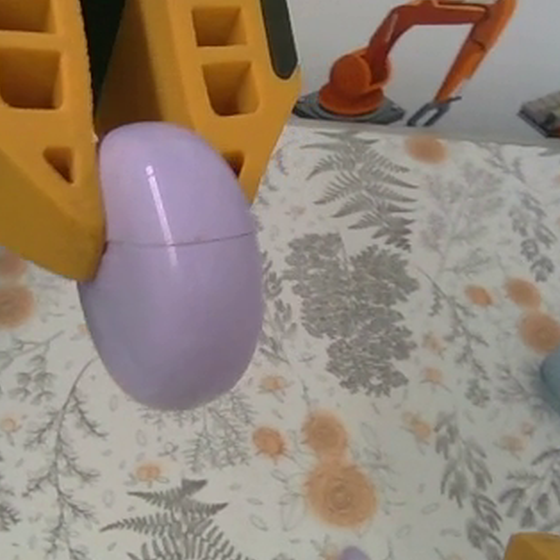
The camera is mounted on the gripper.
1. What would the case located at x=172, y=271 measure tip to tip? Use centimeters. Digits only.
4.5
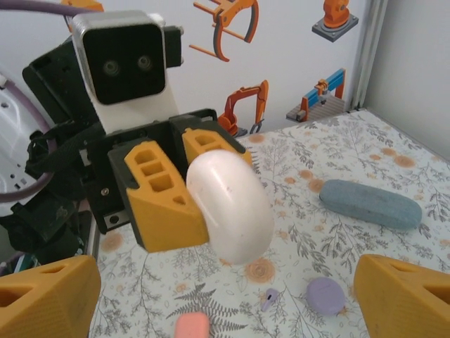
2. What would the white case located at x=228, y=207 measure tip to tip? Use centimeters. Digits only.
4.7
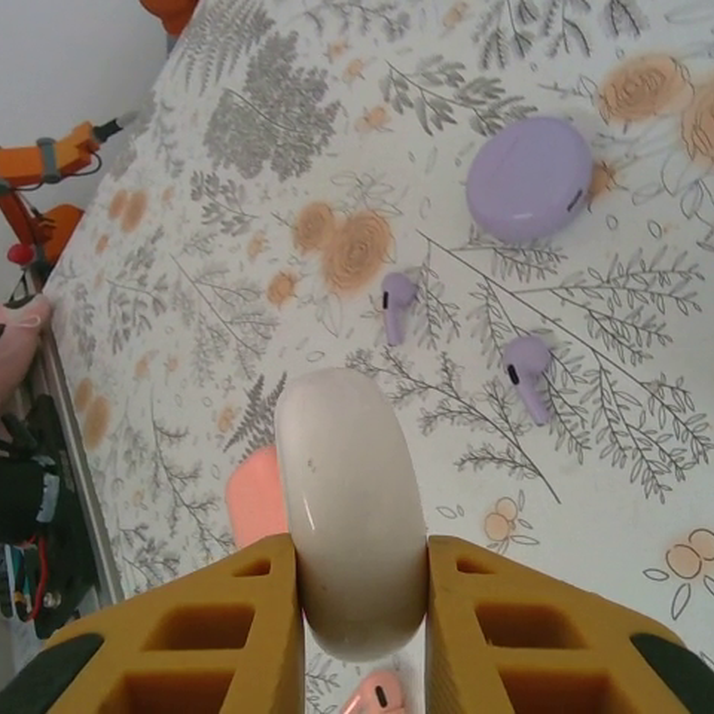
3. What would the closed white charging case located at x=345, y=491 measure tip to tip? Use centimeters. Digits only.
4.4
